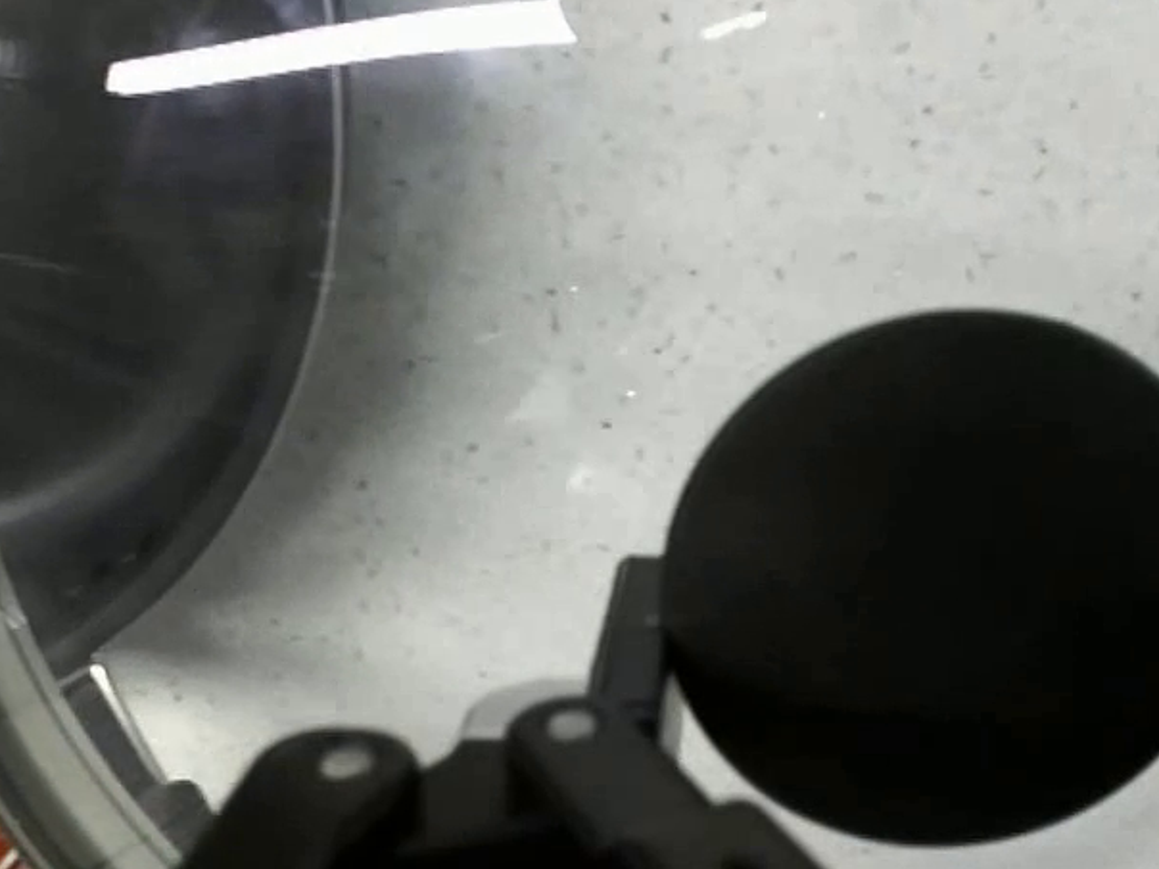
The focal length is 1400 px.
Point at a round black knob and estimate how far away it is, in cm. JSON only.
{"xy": [954, 572], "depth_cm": 14.2}
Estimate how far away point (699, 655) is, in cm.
14.6
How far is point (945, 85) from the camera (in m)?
0.289
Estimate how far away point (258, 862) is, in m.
0.103
